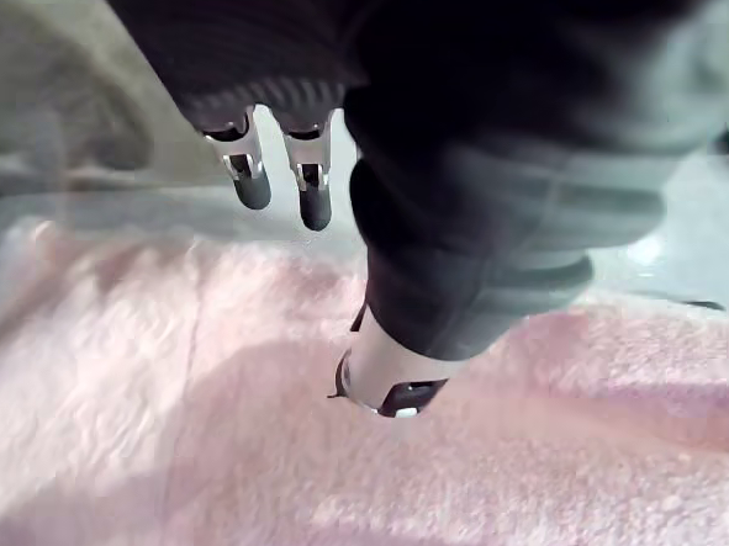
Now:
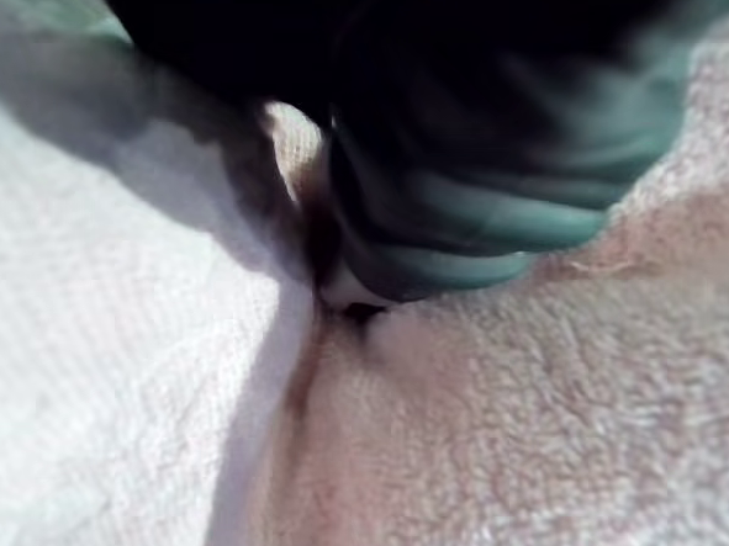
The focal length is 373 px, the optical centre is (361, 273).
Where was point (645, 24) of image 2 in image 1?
on the gripper
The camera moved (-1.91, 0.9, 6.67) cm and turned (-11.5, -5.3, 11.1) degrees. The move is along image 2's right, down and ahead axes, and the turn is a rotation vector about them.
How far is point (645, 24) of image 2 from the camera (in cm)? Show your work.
Match in image 1: it moves with the camera, so can't triangulate
Estimated depth ≈ 4.0 cm
